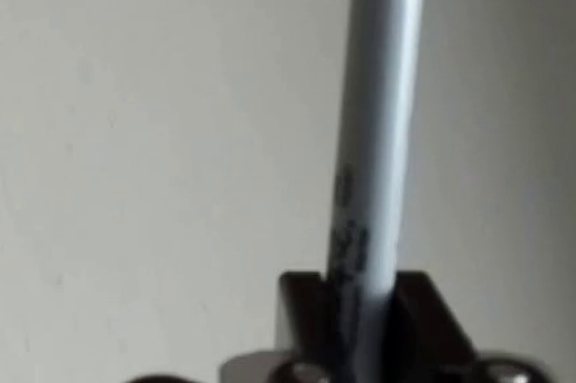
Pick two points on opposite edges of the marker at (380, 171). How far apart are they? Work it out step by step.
True size ≈ 1.1 cm
Opposite edges: (336, 167), (405, 174)
Size in the image = √((405 - 336)² + (174 - 167)²) = 69 px
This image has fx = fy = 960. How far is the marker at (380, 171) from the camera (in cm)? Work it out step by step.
Depth = focal length × true size / size in the image = 960 × 1.1 / 69 = 15.3 cm
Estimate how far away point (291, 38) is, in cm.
51.8
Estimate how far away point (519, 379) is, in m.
0.13
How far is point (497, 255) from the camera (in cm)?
59.6
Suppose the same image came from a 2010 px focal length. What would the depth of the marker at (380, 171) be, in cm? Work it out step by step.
Depth = focal length × true size / size in the image = 2010 × 1.1 / 69 = 32.0 cm
